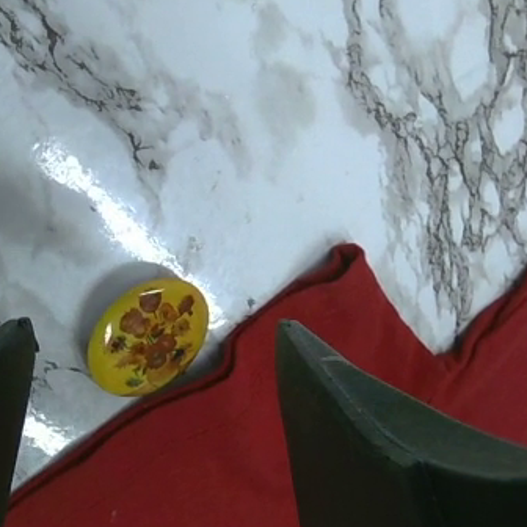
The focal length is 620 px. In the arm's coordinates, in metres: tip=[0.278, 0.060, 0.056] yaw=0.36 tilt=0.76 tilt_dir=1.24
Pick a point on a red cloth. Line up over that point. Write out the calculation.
Red cloth: pixel (162, 524)
Where the gripper would land: (83, 281)
Gap right in the picture ≈ 0.026 m
Gap up in the picture ≈ -0.103 m
Picture right, in the arm's axes = (cos(yaw), sin(yaw)) = (cos(0.36), sin(0.36)) = (0.936, 0.352)
Picture up, in the arm's axes = (-sin(yaw), cos(yaw)) = (-0.352, 0.936)
Move = gap right × picture right + gap up × picture up = 0.026 × (0.936, 0.352) + (-0.103) × (-0.352, 0.936) = (0.061, -0.087) m
New position = tip + move = (0.278, 0.060) + (0.061, -0.087) = (0.339, -0.027) m
Length of the move = √(0.061² + (-0.087)²) = 0.106 m
Already lined up (within 0.02 m)? 0.106 ≥ 0.02, so no
